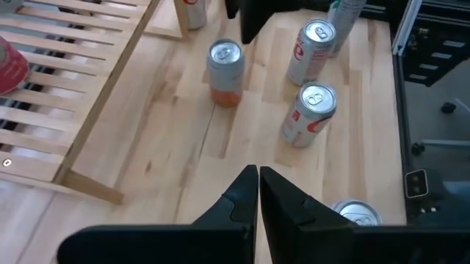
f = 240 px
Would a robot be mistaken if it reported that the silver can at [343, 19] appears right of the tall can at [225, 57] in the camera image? no
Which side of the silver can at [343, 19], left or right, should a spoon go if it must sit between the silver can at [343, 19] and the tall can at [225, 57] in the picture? left
